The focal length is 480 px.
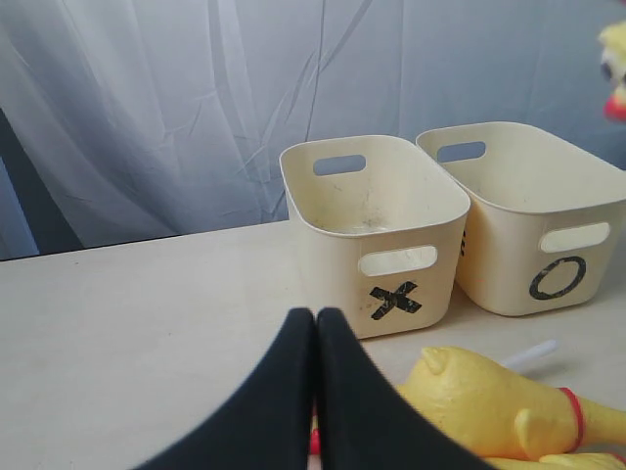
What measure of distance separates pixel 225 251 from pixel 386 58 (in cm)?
41.2

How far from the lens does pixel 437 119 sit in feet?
2.860

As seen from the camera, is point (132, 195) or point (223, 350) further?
point (132, 195)

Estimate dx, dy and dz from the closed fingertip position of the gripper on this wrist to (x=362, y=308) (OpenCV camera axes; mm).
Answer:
(50, 65, 366)

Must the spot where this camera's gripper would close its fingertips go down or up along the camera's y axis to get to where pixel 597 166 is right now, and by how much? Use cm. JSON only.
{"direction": "up", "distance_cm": 8.4}

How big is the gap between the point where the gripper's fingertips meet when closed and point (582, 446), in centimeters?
34.5

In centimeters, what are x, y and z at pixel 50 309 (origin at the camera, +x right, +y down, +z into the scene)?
(-31.8, 11.8, 59.1)

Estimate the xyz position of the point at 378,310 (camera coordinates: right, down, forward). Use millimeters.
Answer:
(68, 100, 492)

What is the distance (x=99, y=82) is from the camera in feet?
2.546

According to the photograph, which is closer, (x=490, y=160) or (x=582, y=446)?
(x=582, y=446)

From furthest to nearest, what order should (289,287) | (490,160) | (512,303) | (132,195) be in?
(132,195) → (490,160) → (289,287) → (512,303)

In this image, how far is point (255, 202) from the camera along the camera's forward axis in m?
0.907

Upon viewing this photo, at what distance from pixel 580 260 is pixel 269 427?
52.9 cm

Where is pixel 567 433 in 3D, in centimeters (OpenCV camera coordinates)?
(17.5, 15.0, 33.2)

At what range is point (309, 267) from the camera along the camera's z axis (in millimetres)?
500

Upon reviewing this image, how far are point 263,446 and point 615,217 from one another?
1.714 feet

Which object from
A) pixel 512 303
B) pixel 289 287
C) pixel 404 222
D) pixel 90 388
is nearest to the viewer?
pixel 90 388

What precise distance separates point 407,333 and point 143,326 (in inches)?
11.82

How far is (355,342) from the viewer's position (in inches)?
3.83

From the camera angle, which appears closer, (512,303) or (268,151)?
(512,303)

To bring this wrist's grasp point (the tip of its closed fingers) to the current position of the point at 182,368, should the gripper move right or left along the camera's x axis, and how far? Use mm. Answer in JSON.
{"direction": "left", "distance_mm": 135}

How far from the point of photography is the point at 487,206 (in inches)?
19.22

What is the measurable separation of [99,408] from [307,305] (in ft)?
0.783

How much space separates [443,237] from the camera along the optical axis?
0.461 m

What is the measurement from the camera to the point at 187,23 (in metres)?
0.731

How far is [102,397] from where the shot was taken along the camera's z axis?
473 mm

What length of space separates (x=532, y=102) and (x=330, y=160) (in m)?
0.422
